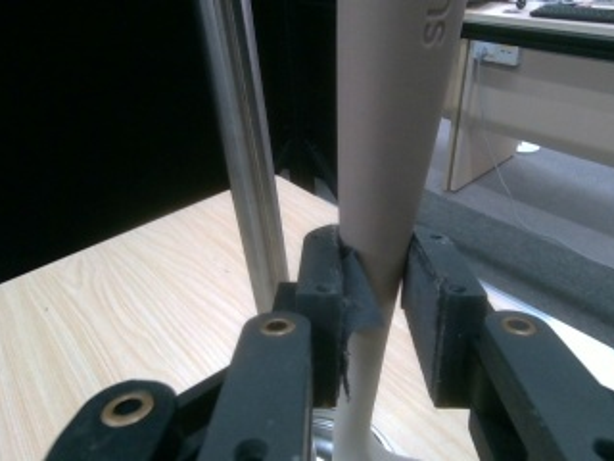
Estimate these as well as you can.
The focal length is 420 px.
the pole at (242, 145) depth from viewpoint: 14.7 centimeters
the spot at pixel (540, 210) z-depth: 177.8 centimeters
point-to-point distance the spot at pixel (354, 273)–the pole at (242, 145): 7.5 centimeters
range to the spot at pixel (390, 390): 39.2 centimeters
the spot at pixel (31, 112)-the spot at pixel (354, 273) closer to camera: the spot at pixel (354, 273)
